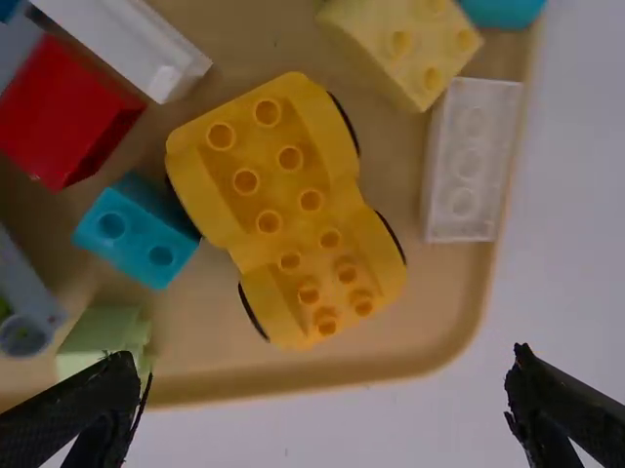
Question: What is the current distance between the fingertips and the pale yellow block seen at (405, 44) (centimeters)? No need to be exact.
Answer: 11 cm in a straight line.

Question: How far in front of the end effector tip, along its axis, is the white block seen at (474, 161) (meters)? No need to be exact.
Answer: 0.08 m along the approach axis.

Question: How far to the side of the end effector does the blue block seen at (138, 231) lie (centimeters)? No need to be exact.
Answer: That's 6 cm to the left.

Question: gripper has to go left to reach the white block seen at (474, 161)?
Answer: No

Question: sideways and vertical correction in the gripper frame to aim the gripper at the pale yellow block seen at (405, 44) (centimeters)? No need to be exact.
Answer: It's 3 cm to the right and 7 cm up in the gripper's frame.

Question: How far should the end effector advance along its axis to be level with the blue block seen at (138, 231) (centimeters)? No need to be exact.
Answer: Roughly 3 cm.

